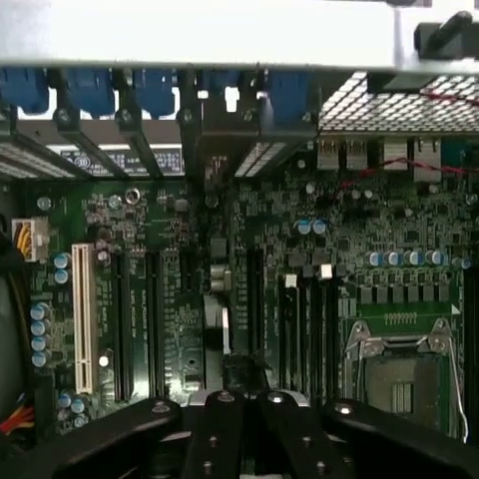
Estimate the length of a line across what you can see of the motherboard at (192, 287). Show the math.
Actual size ~ 27.3 cm
Edges: (32, 286), (464, 289)
Size in the image = sqrt((464 - 32)**2 + (289 - 286)**2) = 432 px
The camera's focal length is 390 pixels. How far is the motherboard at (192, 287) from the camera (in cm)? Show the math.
Distance = focal length * actual size / size in the image = 390 * 27.3 / 432 = 24.6 cm
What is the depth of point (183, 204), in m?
0.240
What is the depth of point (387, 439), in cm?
8.8
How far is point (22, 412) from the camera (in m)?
0.206
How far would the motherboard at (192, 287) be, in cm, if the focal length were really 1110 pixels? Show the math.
Distance = focal length * actual size / size in the image = 1110 * 27.3 / 432 = 70.1 cm
